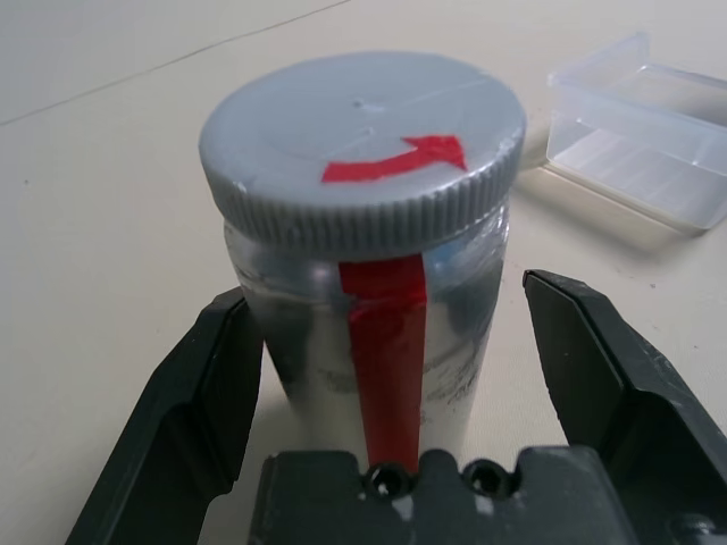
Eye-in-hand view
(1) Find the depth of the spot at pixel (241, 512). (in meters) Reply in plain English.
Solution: The spot at pixel (241, 512) lies at roughly 0.136 meters from the camera.
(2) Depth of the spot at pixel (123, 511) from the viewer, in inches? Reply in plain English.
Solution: The distance from the camera to the spot at pixel (123, 511) is 2.4 inches.
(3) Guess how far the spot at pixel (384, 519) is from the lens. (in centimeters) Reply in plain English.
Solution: The camera sees the spot at pixel (384, 519) at a depth of 5.6 centimeters.
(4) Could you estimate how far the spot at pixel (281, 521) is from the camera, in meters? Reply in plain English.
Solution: From where the picture was taken, the spot at pixel (281, 521) is about 0.056 meters away.
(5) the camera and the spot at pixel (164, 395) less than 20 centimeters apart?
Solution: yes
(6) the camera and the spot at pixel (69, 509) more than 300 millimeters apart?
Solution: no
